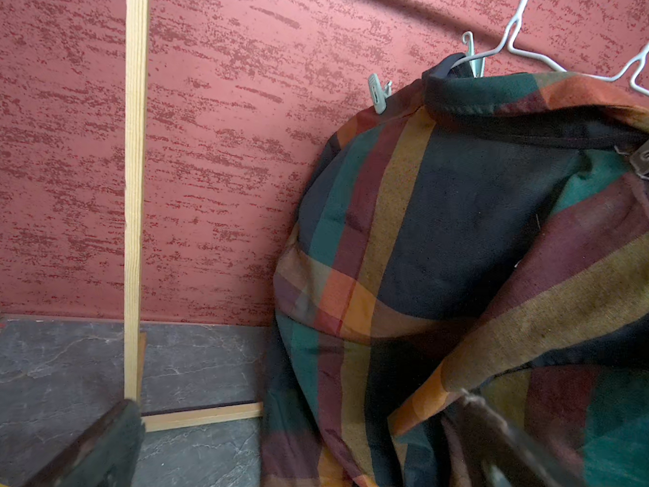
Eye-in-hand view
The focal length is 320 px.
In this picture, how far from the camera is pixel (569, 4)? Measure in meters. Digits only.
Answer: 0.491
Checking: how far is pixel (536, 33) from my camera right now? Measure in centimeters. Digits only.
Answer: 49.9
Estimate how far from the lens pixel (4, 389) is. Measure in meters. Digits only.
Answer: 0.379
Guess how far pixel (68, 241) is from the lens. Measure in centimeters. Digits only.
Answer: 45.2
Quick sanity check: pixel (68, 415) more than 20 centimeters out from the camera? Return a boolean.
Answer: True
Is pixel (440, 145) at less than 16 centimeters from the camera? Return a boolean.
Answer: False
